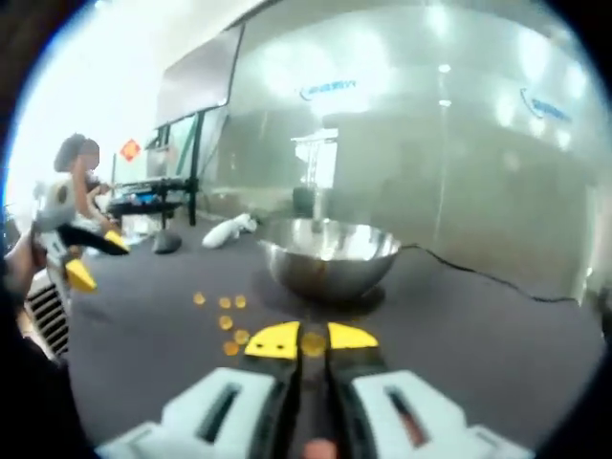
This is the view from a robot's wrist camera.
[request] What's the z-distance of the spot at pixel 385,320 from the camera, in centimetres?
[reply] 22.4
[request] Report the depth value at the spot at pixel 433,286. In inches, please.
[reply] 12.5
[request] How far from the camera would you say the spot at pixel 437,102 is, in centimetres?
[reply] 41.0
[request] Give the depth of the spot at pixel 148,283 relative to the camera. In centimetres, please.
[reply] 22.6
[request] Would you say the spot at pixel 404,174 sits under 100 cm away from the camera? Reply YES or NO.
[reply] YES.
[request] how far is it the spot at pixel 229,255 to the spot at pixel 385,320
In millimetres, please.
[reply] 321
